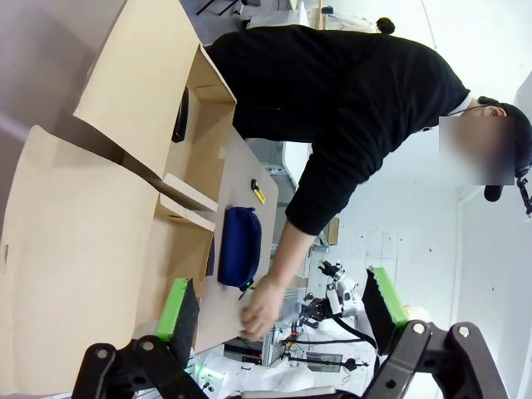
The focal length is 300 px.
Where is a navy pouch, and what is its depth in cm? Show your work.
Location: (243, 232)
Endpoints: (236, 286), (245, 207)
Apparent size = √((245 - 236)² + (286 - 207)²) = 80 px
True size ≈ 21.3 cm
Distance from the camera = focal length · true size / apparent size = 300 · 21.3 / 80 = 79.9 cm
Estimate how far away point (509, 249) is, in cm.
211.9
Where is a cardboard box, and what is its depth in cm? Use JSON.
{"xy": [100, 236], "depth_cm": 28.6}
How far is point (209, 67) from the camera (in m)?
0.504
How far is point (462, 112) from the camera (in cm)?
60.0
